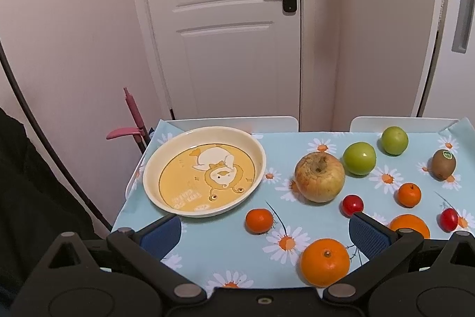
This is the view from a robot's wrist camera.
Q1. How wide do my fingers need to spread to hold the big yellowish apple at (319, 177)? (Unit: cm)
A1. roughly 7.3 centimeters

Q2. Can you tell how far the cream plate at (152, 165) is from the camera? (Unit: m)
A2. roughly 0.419 meters

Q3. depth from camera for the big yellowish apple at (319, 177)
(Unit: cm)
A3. roughly 34.8 centimeters

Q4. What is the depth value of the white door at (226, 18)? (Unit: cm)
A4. roughly 114.5 centimeters

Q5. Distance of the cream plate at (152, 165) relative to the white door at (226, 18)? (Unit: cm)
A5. roughly 100.0 centimeters

